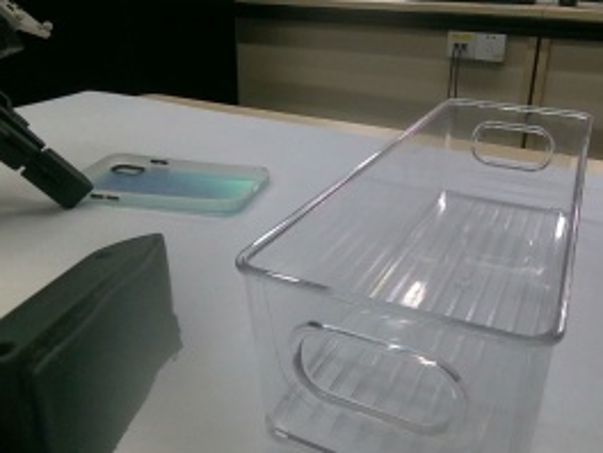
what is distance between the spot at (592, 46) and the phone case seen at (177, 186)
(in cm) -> I'd say 131.9 centimetres.
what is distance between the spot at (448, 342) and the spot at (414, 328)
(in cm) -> I'd say 1.0 centimetres.
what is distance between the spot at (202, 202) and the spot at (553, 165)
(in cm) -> I'd say 25.1 centimetres.
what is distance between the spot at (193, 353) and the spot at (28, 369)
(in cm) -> I'd say 18.4 centimetres.
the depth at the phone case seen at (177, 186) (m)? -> It's roughly 0.410 metres from the lens.
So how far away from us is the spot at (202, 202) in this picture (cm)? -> Maybe 37.1 centimetres.
